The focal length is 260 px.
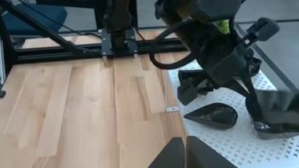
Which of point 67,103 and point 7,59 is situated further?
point 7,59

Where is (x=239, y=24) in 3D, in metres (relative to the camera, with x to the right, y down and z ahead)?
(1.137, -0.741, 3.193)

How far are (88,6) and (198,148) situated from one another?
4.140ft

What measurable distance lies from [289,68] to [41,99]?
2383 mm

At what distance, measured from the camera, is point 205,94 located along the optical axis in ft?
1.66

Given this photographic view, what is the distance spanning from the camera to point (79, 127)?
637 mm

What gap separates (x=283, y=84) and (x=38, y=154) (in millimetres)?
2211

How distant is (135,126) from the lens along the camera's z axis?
2.092 ft

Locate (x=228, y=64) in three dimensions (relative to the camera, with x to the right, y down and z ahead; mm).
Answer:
(115, -28, 365)

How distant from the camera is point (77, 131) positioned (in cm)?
62.5

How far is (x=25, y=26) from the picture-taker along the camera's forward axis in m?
0.91

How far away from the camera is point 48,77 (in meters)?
0.81

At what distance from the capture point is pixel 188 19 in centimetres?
36.0

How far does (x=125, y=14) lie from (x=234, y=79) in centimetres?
46.8

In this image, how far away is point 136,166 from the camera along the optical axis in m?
0.54

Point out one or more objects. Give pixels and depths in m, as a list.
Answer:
- squarish plate [281, 112]: 0.411 m
- teardrop plate [214, 114]: 0.440 m

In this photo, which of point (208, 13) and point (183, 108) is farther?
point (183, 108)

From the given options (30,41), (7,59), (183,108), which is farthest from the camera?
(30,41)
